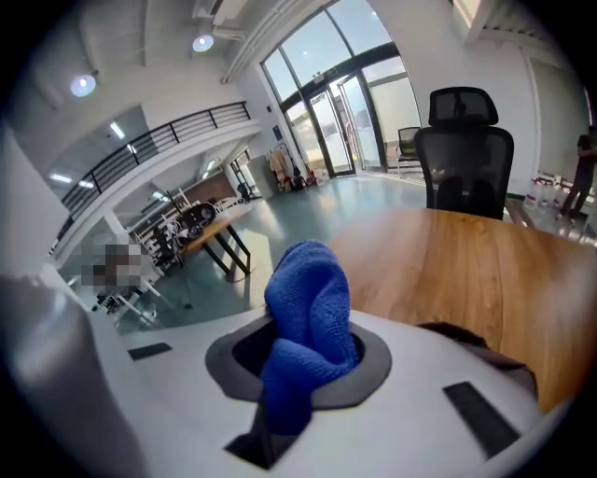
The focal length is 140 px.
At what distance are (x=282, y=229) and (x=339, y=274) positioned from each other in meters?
2.50

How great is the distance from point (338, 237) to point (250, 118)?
6124 millimetres

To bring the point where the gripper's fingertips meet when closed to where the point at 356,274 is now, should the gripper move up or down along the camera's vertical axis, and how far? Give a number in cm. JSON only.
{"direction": "down", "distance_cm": 3.8}

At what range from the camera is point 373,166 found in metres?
3.15

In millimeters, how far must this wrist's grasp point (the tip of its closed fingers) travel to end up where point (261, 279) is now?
1658

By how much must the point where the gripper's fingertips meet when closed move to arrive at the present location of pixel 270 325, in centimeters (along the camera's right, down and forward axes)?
(-1.0, 0.0, -3.2)

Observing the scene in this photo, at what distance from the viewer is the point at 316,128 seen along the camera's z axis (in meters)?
3.46

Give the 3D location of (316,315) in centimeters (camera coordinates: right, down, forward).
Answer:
(1.0, 4.6, 7.5)

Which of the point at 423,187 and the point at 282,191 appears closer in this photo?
the point at 423,187

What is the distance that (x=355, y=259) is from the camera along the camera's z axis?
35.4cm

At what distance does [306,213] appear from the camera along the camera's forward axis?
2768mm

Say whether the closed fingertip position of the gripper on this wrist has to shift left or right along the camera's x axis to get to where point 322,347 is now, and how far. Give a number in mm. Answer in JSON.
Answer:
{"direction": "right", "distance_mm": 20}

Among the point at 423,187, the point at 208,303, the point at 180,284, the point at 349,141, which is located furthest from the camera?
the point at 349,141

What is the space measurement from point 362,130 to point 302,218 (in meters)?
2.67

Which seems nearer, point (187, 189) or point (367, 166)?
point (367, 166)

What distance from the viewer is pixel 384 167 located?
9.662ft

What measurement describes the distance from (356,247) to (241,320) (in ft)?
1.21

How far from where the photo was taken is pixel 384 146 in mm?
2646

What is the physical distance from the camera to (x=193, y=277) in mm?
2299

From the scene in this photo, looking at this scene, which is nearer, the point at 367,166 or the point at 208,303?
the point at 208,303

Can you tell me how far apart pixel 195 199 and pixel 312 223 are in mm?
5410

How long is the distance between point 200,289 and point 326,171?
4.32 m

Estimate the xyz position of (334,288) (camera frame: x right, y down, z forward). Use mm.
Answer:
(21, 32, 82)

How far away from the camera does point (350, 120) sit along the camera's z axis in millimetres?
2811

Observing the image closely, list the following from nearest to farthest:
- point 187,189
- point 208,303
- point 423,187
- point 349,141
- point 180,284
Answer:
point 208,303 < point 423,187 < point 180,284 < point 349,141 < point 187,189

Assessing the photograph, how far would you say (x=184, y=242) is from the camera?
4.017 feet

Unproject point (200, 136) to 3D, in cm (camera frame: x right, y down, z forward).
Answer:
(-297.8, -296.7, 322.3)
